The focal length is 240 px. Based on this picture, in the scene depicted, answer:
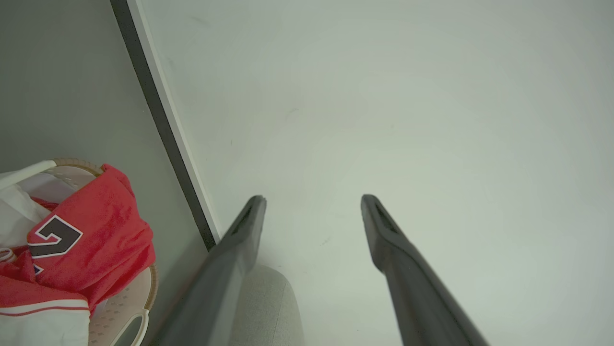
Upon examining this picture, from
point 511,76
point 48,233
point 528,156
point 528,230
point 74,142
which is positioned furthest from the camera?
point 528,230

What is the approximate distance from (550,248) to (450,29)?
723mm

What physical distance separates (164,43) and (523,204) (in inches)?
39.24

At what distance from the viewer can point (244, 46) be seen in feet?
1.655

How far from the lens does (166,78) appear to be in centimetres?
55.8

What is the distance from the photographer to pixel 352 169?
0.631 m

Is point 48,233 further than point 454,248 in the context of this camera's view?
No

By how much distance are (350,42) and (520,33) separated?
1.099ft

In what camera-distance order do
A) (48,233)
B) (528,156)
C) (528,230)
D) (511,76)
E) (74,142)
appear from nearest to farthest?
1. (48,233)
2. (74,142)
3. (511,76)
4. (528,156)
5. (528,230)

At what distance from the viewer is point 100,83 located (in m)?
0.470

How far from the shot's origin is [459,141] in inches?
22.12

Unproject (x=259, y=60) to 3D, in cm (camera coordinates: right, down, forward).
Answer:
(-10.8, -27.3, 51.8)

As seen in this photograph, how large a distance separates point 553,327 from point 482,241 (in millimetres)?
604

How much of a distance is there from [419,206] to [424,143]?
192 mm

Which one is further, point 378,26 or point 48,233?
point 378,26

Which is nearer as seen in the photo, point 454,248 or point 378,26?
point 378,26

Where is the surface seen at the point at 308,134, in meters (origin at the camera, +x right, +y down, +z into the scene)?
(0.001, -0.124, 0.593)

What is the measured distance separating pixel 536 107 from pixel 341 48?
0.453 meters

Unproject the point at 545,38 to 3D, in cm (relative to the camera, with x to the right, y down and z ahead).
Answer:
(47.1, -28.8, 43.4)

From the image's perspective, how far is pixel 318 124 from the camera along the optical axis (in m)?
0.577

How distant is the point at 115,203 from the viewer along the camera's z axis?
1.117ft

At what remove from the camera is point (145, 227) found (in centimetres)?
39.3

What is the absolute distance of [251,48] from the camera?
50.6cm
